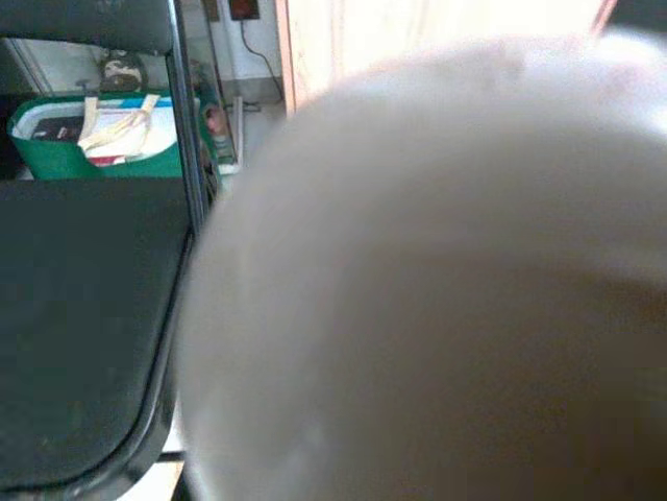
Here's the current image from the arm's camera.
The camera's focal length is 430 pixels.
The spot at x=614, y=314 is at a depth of 105 mm.
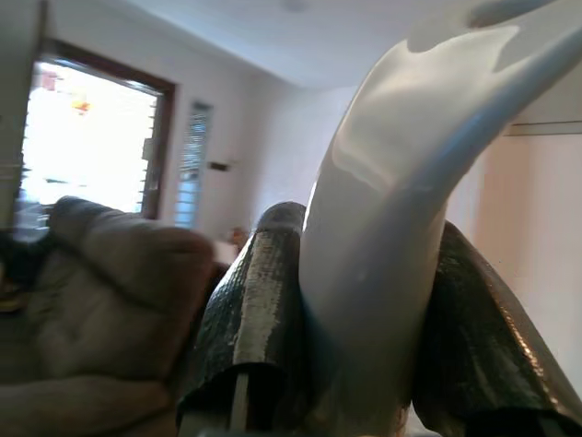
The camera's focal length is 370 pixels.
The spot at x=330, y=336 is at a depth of 59 mm.
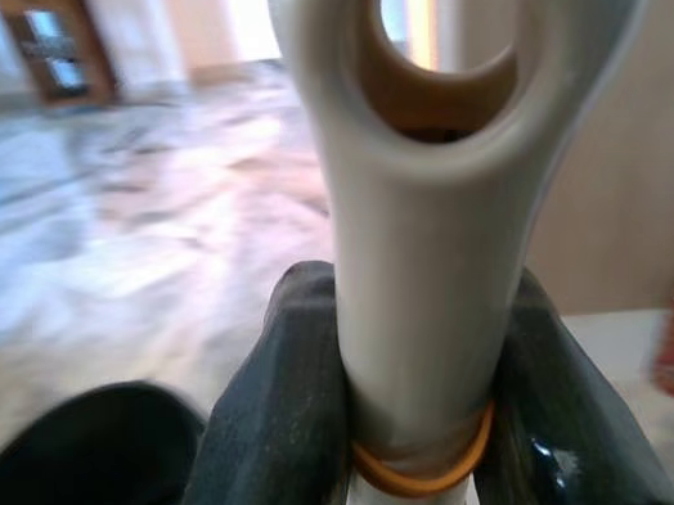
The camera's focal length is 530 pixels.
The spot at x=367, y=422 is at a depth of 66 mm.
